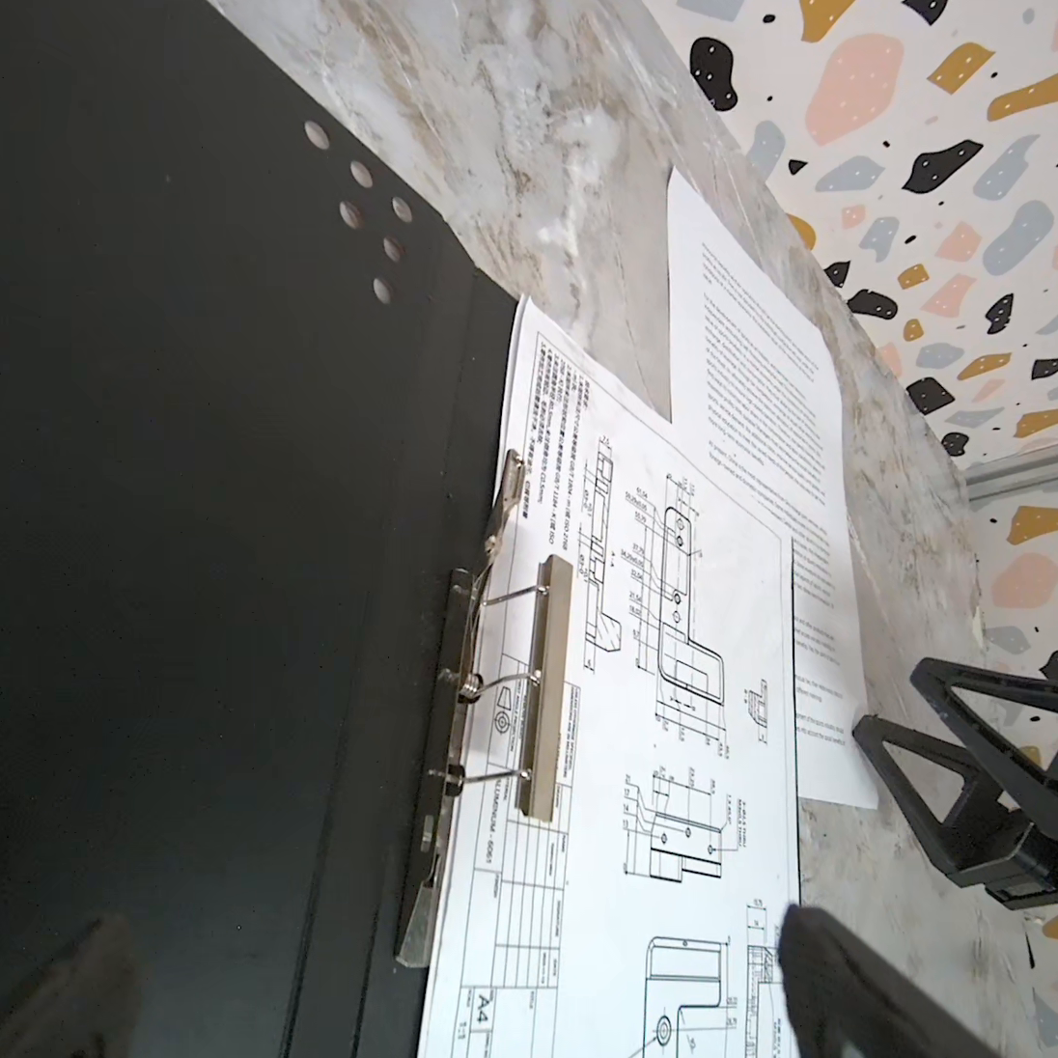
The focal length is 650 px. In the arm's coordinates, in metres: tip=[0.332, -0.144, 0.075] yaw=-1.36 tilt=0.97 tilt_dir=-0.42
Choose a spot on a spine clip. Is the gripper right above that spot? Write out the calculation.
Spine clip: pixel (534, 699)
Spot straight below the gripper: (271, 903)
Gap right in the picture ≈ 0.062 m
Gap up in the picture ≈ 0.042 m
Picture right, in the arm's axes = (cos(yaw), sin(yaw)) = (cos(-1.36), sin(-1.36)) = (0.209, -0.978)
Picture up, in the arm's axes = (-sin(yaw), cos(yaw)) = (0.978, 0.209)
Move = gap right * picture right + gap up * picture up = 0.062 * (0.209, -0.978) + 0.042 * (0.978, 0.209) = (0.054, -0.052) m
Goal = tip + move = (0.332, -0.144) + (0.054, -0.052) = (0.386, -0.196) m
Length of the move = sqrt(0.054^2 + (-0.052)^2) = 0.075 m
Lined up (within 0.02 m)? 0.075 >= 0.02, so no
